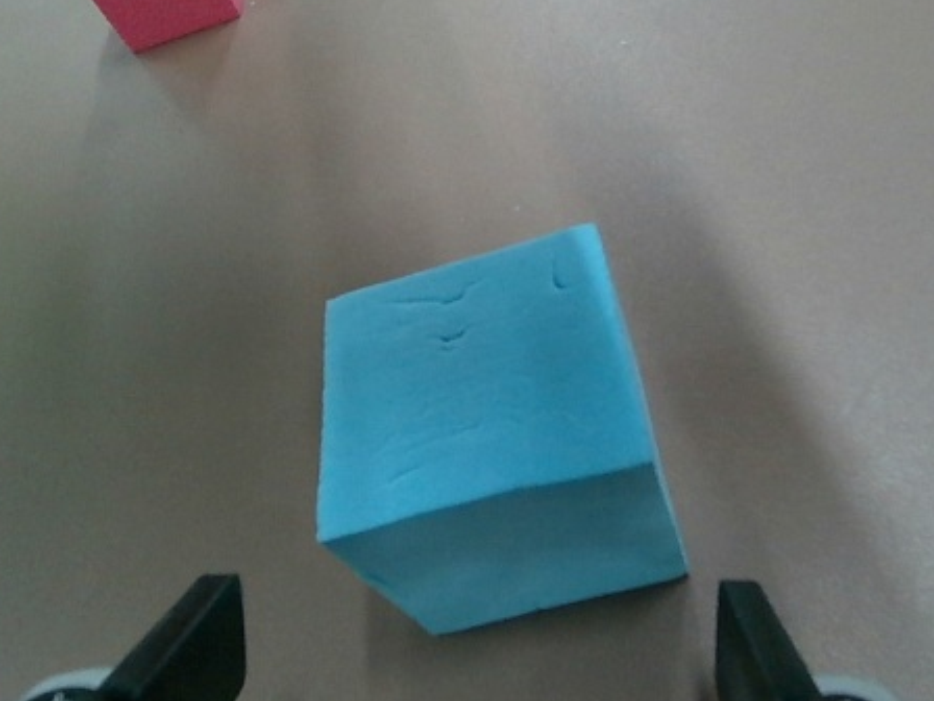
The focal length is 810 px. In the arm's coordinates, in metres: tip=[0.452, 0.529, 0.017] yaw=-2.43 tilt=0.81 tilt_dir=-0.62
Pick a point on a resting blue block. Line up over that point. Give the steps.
Resting blue block: at (490, 487)
Spot straight below the gripper: (527, 639)
Offset right in the image ≈ 0.008 m (as if seen from straight overhead; perspective puts the point's pixel left of the landing spot)
Offset up in the image ≈ 0.010 m
Image right, in the arm's axes = (cos(yaw), sin(yaw)) = (cos(-2.43), sin(-2.43)) = (-0.757, -0.653)
Image up, in the arm's axes = (-sin(yaw), cos(yaw)) = (0.653, -0.757)
Move = offset right × image right + offset up × image up = 0.008 × (-0.757, -0.653) + 0.010 × (0.653, -0.757) = (0.000, -0.013) m
New position = tip + move = (0.452, 0.529) + (0.000, -0.013) = (0.452, 0.516) m
Length of the move = √(0.000² + (-0.013)²) = 0.013 m
Lined up before moving (within 0.02 m)? 0.013 < 0.02, so yes
